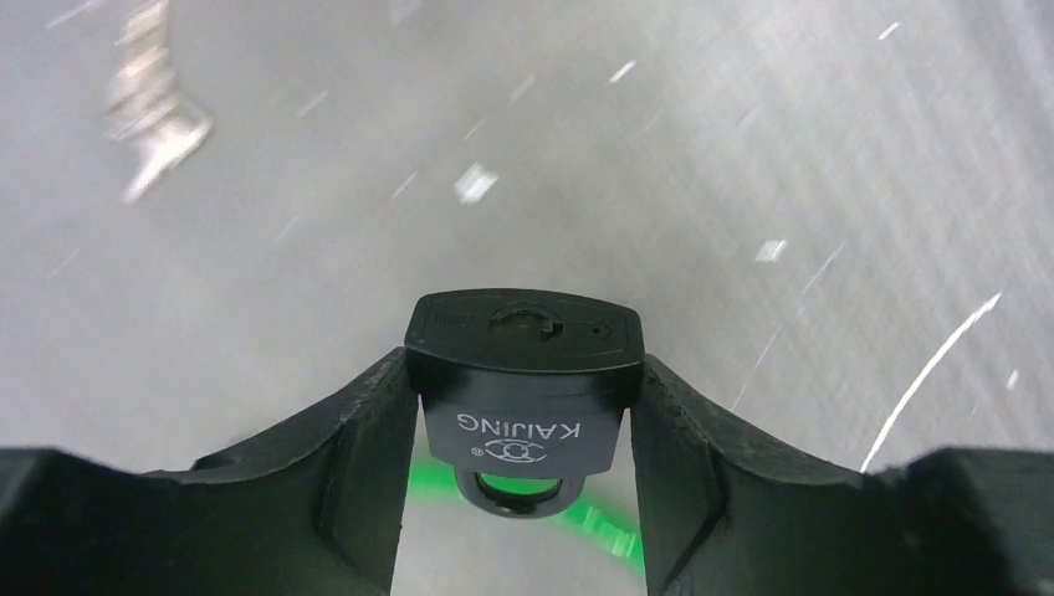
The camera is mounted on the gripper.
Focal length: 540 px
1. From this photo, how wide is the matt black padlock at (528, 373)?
about 49 millimeters
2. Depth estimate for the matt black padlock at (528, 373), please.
about 118 millimeters
